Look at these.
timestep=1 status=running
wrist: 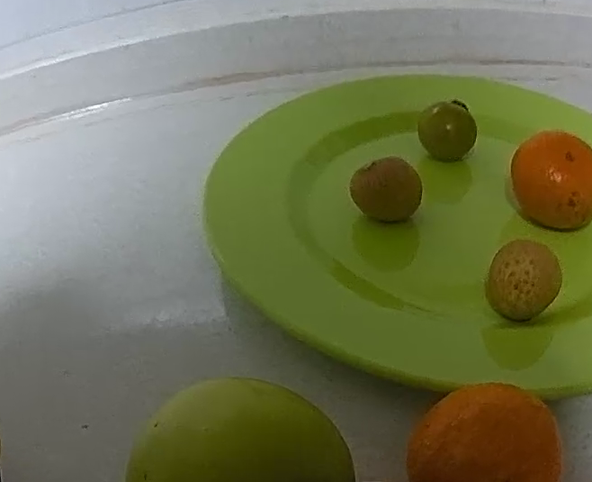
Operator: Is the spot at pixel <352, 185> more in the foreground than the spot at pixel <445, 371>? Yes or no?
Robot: No.
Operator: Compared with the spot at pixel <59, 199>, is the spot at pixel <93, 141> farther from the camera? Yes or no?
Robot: Yes.
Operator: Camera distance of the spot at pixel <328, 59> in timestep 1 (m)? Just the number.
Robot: 0.38
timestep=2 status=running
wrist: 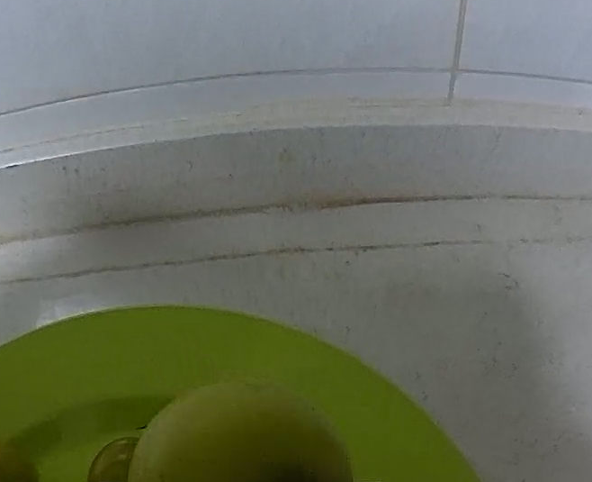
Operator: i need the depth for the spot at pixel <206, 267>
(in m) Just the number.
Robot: 0.24
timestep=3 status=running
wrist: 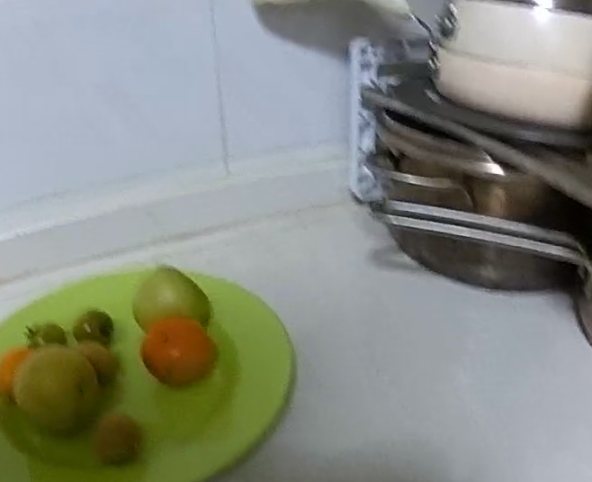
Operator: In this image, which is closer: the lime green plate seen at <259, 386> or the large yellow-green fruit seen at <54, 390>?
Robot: large yellow-green fruit
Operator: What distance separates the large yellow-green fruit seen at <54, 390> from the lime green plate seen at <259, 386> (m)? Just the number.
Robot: 0.12
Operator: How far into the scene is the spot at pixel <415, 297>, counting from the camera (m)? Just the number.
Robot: 0.42
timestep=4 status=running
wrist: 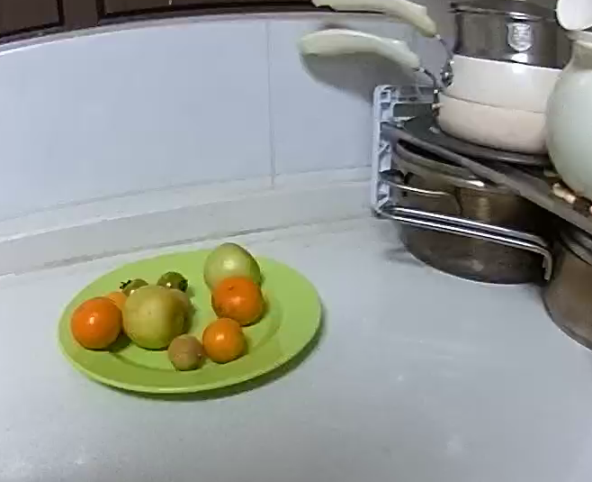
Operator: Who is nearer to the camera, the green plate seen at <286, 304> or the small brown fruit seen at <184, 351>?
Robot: small brown fruit
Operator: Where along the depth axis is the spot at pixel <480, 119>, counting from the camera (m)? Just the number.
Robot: 0.50
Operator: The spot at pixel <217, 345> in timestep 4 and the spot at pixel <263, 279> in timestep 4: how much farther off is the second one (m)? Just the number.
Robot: 0.12
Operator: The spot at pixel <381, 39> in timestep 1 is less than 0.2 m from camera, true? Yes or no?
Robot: No.
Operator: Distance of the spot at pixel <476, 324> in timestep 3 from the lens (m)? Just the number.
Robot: 0.39
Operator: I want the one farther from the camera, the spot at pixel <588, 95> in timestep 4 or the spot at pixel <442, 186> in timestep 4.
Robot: spot at pixel <442, 186> in timestep 4
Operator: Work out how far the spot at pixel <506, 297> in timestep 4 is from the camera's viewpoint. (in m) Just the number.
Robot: 0.52
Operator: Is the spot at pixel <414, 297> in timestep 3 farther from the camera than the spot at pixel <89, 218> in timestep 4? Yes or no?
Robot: No.
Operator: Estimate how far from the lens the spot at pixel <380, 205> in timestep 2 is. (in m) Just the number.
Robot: 0.26
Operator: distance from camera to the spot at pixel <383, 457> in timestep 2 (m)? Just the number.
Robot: 0.15
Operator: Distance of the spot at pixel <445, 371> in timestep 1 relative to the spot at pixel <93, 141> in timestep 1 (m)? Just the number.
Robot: 0.27
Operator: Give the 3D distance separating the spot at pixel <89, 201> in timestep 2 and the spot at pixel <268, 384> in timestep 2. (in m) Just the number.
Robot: 0.17
